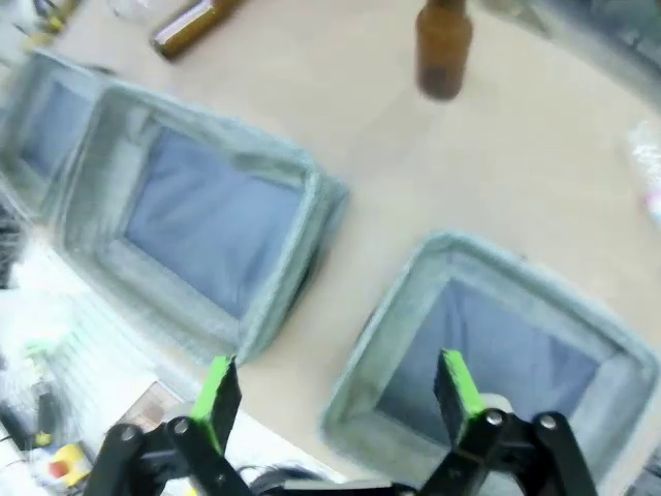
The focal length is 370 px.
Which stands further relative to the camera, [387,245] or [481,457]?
[387,245]

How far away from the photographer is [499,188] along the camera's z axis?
1.201 feet

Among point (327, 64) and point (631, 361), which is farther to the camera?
point (327, 64)

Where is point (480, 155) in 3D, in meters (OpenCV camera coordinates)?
(0.163, -0.108, 0.373)

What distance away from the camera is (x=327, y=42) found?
1.380 feet

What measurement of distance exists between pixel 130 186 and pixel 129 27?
1.074 feet

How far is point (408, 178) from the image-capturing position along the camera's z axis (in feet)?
1.27

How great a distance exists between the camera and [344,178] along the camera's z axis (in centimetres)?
40.0

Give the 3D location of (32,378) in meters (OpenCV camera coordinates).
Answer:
(-0.639, 0.265, 0.584)

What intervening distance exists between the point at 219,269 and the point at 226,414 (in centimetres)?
31.2

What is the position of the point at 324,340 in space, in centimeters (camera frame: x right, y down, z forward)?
(-0.6, 9.0, 38.8)

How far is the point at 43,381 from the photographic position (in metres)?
0.60

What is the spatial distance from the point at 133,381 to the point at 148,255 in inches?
12.01

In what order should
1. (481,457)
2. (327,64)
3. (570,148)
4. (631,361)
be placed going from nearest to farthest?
(481,457) < (631,361) < (570,148) < (327,64)

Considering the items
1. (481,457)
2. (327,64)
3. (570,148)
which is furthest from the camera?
(327,64)

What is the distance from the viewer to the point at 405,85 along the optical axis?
39.7 cm

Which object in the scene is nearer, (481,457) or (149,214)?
(481,457)

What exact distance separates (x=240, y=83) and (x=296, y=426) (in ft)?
1.39

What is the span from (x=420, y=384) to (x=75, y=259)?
1.366 feet

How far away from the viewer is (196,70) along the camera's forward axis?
0.46 metres

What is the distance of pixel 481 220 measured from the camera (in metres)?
0.37

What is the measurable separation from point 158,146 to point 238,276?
210 mm

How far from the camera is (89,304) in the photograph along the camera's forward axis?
2.044 ft
